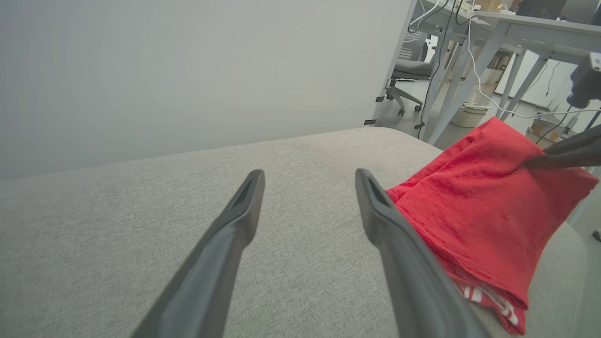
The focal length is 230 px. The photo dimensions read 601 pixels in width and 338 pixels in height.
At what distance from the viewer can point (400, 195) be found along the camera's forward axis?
0.315 m

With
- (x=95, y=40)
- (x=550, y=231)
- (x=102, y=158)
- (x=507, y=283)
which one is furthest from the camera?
(x=102, y=158)

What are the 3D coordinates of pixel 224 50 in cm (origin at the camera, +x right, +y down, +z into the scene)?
(-17.2, -25.2, 51.7)

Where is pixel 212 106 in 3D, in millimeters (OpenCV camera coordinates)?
(-216, -136, 569)

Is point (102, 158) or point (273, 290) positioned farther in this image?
point (102, 158)

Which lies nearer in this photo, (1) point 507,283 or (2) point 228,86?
(1) point 507,283

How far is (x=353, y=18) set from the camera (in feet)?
2.081

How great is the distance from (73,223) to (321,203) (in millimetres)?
268

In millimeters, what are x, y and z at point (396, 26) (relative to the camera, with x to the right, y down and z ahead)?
(313, -434, 721)

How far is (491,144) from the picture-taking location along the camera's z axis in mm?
293

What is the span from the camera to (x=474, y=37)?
1.104 m

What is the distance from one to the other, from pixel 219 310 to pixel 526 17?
128.5 cm

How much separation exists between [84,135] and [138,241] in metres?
0.418

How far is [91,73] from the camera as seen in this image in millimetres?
422

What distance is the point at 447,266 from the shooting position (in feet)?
0.827

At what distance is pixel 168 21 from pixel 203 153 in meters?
0.287

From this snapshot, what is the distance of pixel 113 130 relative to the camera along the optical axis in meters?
0.489

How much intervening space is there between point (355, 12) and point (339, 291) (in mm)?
691

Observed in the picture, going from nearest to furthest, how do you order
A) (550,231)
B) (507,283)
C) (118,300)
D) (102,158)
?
(118,300), (507,283), (550,231), (102,158)

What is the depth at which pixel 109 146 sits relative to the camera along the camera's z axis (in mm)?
502

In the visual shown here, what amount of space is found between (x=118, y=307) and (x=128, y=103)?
0.453m

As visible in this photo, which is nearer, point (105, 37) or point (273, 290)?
point (273, 290)

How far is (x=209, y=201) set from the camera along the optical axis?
0.893 feet
